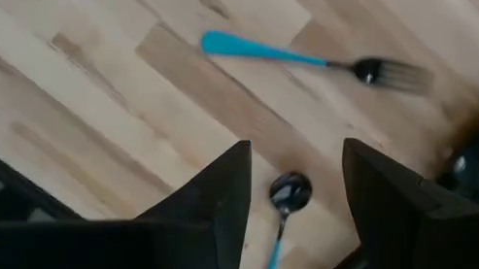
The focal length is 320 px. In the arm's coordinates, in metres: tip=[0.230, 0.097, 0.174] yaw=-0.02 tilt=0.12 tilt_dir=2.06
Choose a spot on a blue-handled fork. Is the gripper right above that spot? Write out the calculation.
Blue-handled fork: at (309, 58)
Where the gripper would land: (291, 67)
Gap right in the image ≈ 0.016 m
Gap up in the image ≈ 0.008 m
Image right, in the arm's axes = (cos(yaw), sin(yaw)) = (cos(-0.02), sin(-0.02)) = (1.000, -0.020)
Image up, in the arm's axes = (-sin(yaw), cos(yaw)) = (0.020, 1.000)
Move = gap right · image right + gap up · image up = 0.016 · (1.000, -0.020) + 0.008 · (0.020, 1.000) = (0.016, 0.008) m
New position = tip + move = (0.230, 0.097) + (0.016, 0.008) = (0.246, 0.105) m
Length of the move = √(0.016² + 0.008²) = 0.018 m
Lined up (within 0.02 m)? 0.018 < 0.02, so yes
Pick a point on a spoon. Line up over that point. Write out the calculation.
Spoon: at (286, 192)
Where the gripper would land: (291, 67)
Gap right in the image ≈ -0.003 m
Gap up in the image ≈ -0.125 m
Image right, in the arm's axes = (cos(yaw), sin(yaw)) = (cos(-0.02), sin(-0.02)) = (1.000, -0.020)
Image up, in the arm's axes = (-sin(yaw), cos(yaw)) = (0.020, 1.000)
Move = gap right · image right + gap up · image up = -0.003 · (1.000, -0.020) + (-0.125) · (0.020, 1.000) = (-0.005, -0.125) m
New position = tip + move = (0.230, 0.097) + (-0.005, -0.125) = (0.225, -0.028) m
Length of the move = √((-0.005)² + (-0.125)²) = 0.125 m
Lined up to begin with (within 0.02 m)? 0.125 ≥ 0.02, so no
